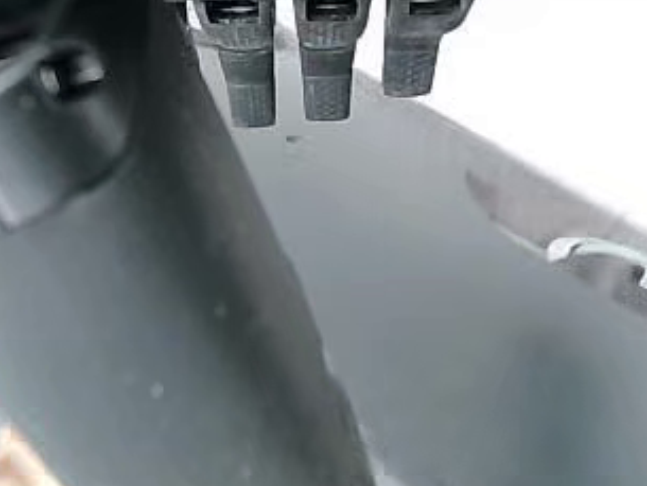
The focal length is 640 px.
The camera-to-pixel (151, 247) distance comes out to 6.0 centimetres.
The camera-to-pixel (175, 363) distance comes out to 6.7 centimetres.
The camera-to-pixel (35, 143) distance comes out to 5.0 centimetres.
